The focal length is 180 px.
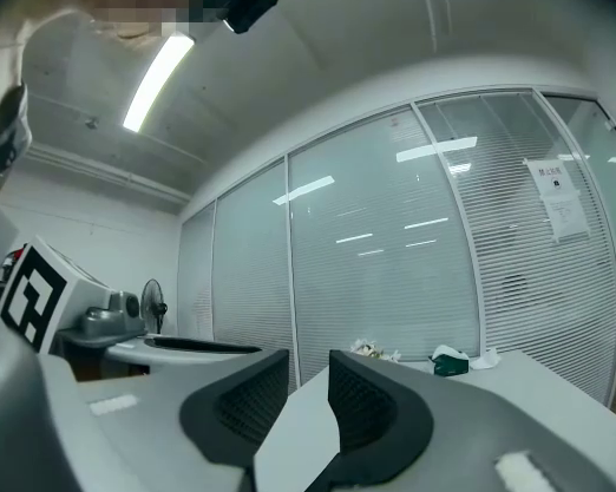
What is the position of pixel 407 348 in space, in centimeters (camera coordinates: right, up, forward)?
(51.3, -51.6, 75.0)

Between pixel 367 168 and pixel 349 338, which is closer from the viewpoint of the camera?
pixel 349 338

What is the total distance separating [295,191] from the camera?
136.1 cm

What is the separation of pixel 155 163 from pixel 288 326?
329.2cm

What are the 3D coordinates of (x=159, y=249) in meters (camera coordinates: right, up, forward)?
(-2.235, -0.006, 2.255)

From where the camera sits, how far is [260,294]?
133.5cm

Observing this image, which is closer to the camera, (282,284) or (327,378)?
(327,378)

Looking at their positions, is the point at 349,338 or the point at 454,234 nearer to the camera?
the point at 454,234

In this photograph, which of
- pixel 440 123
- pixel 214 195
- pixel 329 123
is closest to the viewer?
pixel 440 123

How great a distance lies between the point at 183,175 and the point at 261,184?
221.4 centimetres

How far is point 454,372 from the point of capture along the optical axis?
0.473 metres

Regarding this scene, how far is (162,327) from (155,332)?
0.621ft

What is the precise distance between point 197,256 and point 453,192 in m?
2.519

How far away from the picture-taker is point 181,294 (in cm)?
216.2

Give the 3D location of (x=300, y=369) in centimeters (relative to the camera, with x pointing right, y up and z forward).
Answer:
(-5.3, -82.5, 102.5)

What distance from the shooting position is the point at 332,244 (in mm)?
1106

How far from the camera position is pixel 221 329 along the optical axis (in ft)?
5.023

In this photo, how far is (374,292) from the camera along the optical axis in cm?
91.1

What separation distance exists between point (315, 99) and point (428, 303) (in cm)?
194.0

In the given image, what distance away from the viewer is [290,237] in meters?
1.287

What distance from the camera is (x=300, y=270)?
3.898 feet

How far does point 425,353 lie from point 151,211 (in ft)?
11.823

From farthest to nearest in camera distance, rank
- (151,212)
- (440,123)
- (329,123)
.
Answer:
(151,212) → (329,123) → (440,123)
